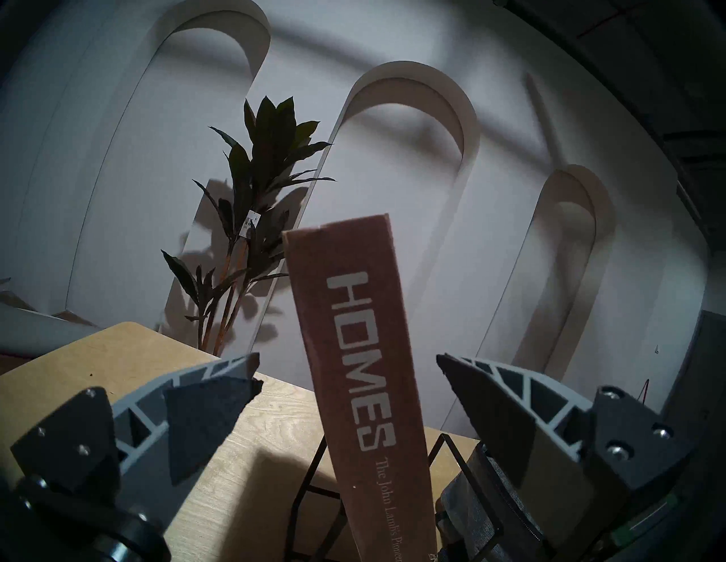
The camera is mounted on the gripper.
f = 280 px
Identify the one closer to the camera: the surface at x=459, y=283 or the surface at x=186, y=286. The surface at x=186, y=286.
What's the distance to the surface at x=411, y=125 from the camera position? Around 1.63 m.
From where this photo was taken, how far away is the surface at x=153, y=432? Around 0.06 m.
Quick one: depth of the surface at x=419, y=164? Around 1.66 m.
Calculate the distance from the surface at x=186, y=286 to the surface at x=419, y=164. Around 1.45 m.
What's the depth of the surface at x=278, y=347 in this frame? Around 1.69 m.
